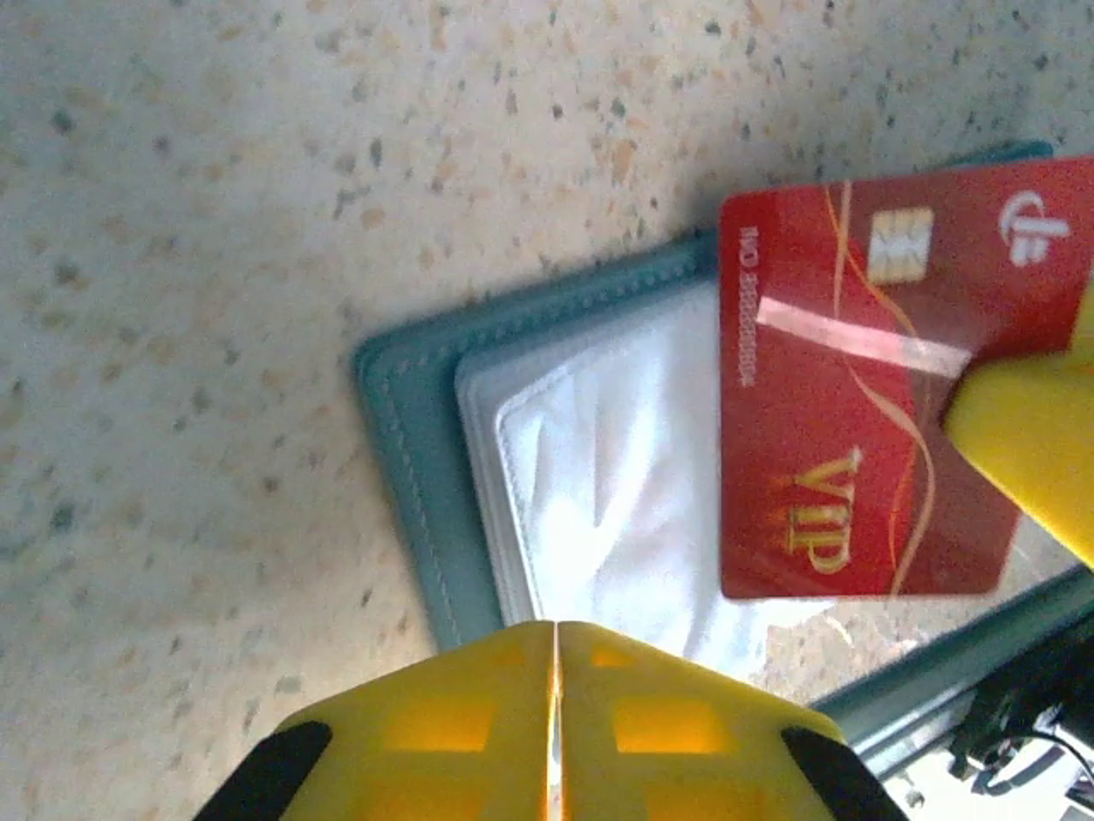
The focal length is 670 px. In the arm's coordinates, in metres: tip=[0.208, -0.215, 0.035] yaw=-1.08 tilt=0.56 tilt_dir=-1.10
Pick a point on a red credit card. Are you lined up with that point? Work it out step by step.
Red credit card: pixel (867, 289)
Spot straight below the gripper: (477, 554)
Gap right in the image ~ 0.062 m
Gap up in the image ~ 0.041 m
Image right, in the arm's axes = (cos(yaw), sin(yaw)) = (cos(-1.08), sin(-1.08)) = (0.471, -0.882)
Image up, in the arm's axes = (-sin(yaw), cos(yaw)) = (0.882, 0.471)
Move = gap right * image right + gap up * image up = 0.062 * (0.471, -0.882) + 0.041 * (0.882, 0.471) = (0.065, -0.035) m
Target = tip + move = (0.208, -0.215) + (0.065, -0.035) = (0.273, -0.250) m
Distance to move = sqrt(0.065**2 + (-0.035)**2) = 0.074 m
Lined up (within 0.02 m)? 0.074 >= 0.02, so no
